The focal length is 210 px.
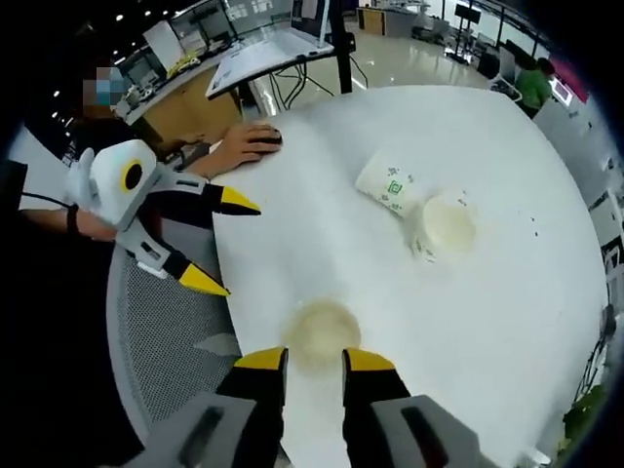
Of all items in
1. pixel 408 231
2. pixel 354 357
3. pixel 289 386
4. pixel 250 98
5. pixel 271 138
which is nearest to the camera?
pixel 354 357

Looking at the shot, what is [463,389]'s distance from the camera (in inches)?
7.51

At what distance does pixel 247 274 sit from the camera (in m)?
0.298

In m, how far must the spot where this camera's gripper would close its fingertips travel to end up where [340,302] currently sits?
0.139

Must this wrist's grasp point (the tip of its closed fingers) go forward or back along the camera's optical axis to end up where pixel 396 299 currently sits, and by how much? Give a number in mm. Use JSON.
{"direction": "forward", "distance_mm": 127}

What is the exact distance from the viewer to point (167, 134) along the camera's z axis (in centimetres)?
123.8

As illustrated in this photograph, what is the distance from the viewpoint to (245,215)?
1.085 ft

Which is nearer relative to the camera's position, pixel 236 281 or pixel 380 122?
pixel 236 281

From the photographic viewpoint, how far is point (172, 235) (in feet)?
0.866

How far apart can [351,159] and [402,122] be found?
0.565 feet

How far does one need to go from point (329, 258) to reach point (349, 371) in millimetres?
210

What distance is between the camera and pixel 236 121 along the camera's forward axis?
1479mm

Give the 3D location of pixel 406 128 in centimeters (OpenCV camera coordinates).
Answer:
(19.5, -25.9, 34.3)

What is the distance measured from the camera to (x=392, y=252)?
274 mm

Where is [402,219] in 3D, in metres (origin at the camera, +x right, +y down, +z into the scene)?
(0.133, -0.047, 0.285)

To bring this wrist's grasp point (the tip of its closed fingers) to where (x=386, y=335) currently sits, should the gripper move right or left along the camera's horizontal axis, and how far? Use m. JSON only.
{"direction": "right", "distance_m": 0.085}

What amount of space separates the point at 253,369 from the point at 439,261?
0.278 metres

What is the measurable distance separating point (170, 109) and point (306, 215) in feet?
5.739

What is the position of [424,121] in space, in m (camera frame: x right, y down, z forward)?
(0.251, -0.294, 0.345)

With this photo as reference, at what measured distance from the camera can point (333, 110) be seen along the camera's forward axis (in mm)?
387

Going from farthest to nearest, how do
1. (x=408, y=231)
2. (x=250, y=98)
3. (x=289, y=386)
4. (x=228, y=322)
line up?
(x=250, y=98) > (x=228, y=322) > (x=408, y=231) > (x=289, y=386)

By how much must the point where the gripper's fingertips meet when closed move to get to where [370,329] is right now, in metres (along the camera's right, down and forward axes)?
(0.064, 0.047, 0.120)

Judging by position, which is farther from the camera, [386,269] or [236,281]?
[236,281]

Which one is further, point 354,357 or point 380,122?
point 380,122

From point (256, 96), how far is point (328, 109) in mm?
1491

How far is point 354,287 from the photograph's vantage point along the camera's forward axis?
26.8 centimetres

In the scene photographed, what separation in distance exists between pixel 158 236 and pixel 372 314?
0.884 ft
